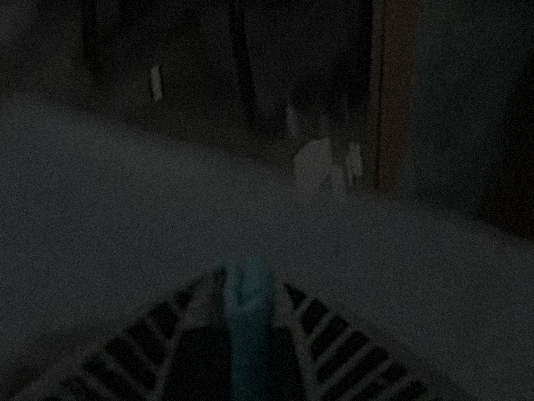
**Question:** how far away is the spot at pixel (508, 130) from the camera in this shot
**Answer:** 1.23m.

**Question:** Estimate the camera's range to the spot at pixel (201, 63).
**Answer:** 2.37m.

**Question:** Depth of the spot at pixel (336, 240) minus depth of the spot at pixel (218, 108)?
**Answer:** -1.56m.

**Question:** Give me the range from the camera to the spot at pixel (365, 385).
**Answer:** 0.11m.

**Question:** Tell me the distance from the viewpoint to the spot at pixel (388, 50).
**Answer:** 1.40m.

